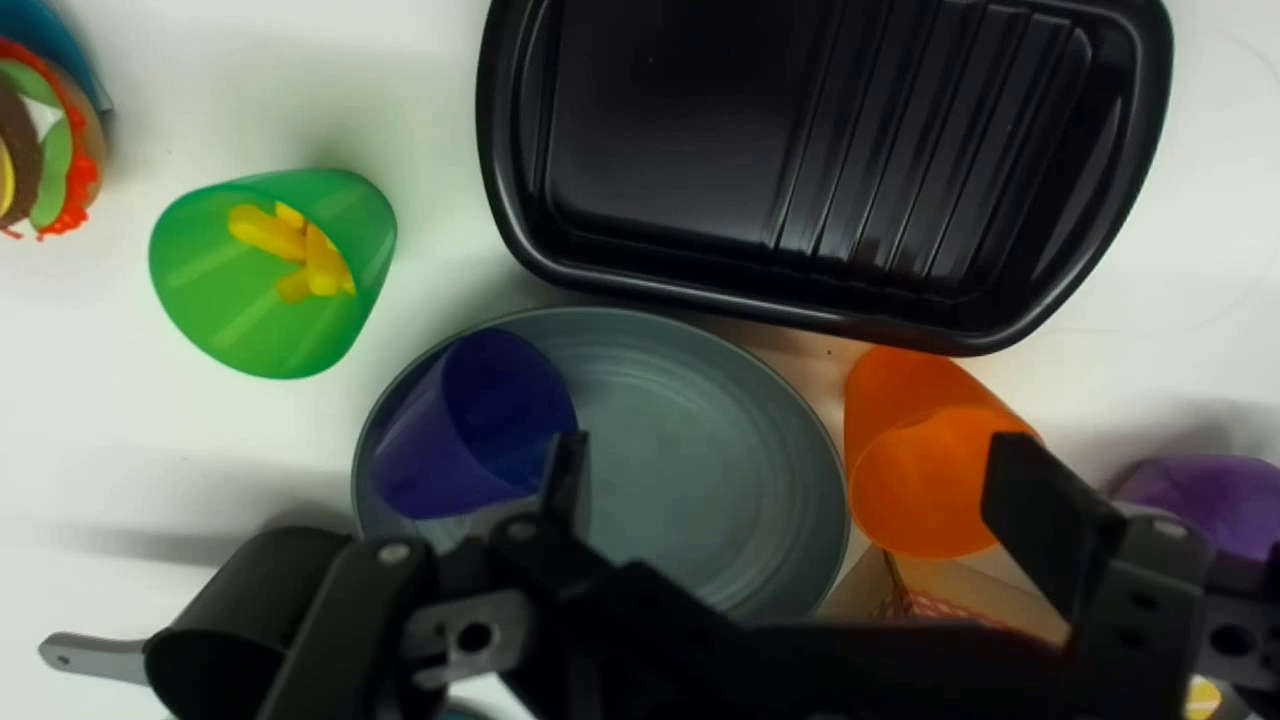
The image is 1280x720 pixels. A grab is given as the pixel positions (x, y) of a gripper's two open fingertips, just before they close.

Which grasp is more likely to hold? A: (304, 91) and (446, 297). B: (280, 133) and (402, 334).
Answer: B

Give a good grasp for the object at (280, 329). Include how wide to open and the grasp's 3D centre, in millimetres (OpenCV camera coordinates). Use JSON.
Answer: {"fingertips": [[246, 148], [398, 313]], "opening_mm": 90, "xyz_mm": [-138, -56, 319]}

